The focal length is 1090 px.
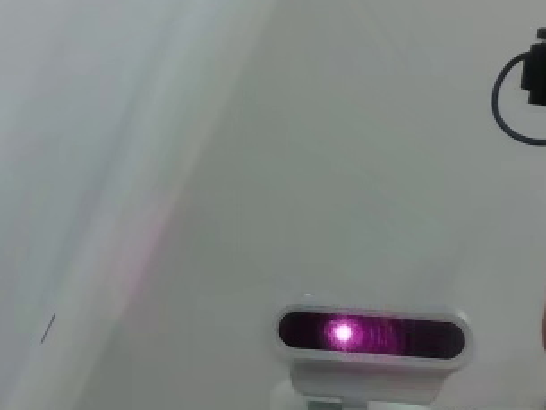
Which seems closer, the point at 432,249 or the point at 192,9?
the point at 192,9

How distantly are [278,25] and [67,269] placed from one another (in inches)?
26.75

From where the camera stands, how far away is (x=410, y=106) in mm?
1878

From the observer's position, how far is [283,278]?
1.85 m

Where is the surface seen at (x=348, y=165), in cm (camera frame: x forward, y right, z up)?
(187.1, 12.7, 6.6)

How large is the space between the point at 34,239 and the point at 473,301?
0.85m

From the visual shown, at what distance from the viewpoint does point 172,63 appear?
1.46 metres

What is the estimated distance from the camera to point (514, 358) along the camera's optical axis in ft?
5.98

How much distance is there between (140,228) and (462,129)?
0.57m

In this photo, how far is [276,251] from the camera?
185.9 cm

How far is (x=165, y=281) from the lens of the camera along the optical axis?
6.107ft

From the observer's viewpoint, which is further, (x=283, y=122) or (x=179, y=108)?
(x=283, y=122)

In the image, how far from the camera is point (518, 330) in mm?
1827

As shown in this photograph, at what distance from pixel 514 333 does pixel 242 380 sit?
45.7 cm

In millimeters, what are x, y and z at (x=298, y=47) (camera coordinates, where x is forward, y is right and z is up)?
(1899, 42, 269)

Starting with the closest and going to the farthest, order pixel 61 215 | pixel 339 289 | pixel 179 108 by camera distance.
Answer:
pixel 61 215 → pixel 179 108 → pixel 339 289

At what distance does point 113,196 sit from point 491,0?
783 mm

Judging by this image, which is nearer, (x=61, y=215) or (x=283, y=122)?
(x=61, y=215)

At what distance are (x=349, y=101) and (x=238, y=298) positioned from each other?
0.39 meters

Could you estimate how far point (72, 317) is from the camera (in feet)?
5.11

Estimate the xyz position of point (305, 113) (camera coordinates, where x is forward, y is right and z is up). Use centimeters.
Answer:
(188.5, 5.4, 15.6)

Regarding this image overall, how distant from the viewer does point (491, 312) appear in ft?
6.01

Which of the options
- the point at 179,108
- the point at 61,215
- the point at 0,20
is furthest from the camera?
the point at 179,108
